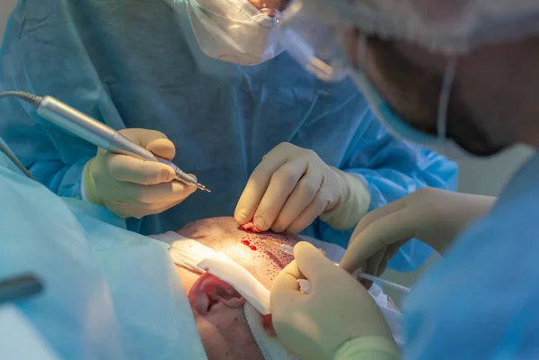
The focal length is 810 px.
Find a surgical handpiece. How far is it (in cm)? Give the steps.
Position in the image: (101, 134)
Endpoints: (18, 96), (210, 192)
Apparent span = sqrt((210 - 18)**2 + (192 - 96)**2) = 215 px
Actual span ~ 19.3 cm
Distance from the camera = focal length * actual span / apparent span = 810 * 19.3 / 215 = 72.7 cm
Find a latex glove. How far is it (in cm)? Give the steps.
Position in the image: (409, 224)
Endpoints: (340, 262), (493, 197)
Apparent span = sqrt((493 - 340)**2 + (262 - 197)**2) = 166 px
Actual span ~ 14.7 cm
Distance from the camera = focal length * actual span / apparent span = 810 * 14.7 / 166 = 71.7 cm
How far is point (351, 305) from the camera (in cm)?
65.4
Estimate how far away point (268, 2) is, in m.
0.759
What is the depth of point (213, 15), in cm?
76.7
